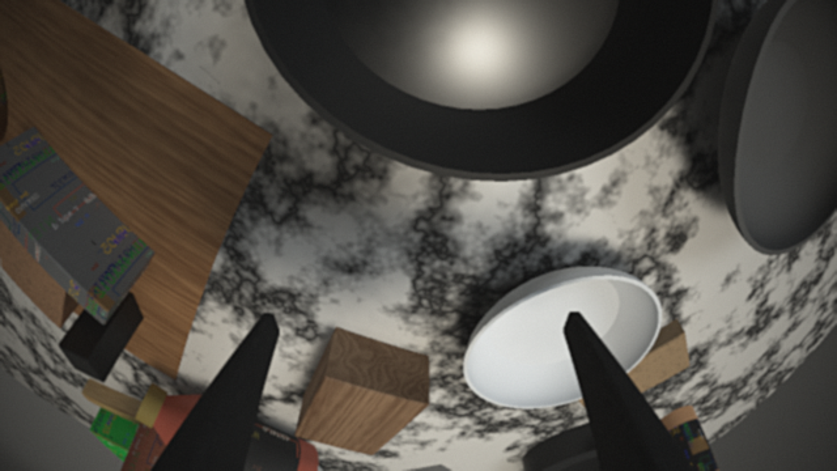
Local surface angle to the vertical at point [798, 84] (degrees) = 90 deg
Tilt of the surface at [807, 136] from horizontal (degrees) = 28 deg
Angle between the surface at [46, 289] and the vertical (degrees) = 90 deg
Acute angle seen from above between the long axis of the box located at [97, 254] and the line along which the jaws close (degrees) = 49 deg
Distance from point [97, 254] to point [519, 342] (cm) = 19.8 centimetres
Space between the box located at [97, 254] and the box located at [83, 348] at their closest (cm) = 3.1 centimetres
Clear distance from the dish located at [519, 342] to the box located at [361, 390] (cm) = 1.8 centimetres
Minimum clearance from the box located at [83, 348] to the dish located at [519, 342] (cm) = 17.9 centimetres
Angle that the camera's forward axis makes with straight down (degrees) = 34 deg
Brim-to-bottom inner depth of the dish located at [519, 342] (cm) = 1.9 centimetres
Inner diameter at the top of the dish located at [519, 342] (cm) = 8.8 centimetres
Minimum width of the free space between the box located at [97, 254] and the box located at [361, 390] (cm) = 9.5 centimetres
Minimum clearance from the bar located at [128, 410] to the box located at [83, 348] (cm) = 14.4 centimetres
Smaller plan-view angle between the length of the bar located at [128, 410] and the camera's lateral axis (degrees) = 9 deg
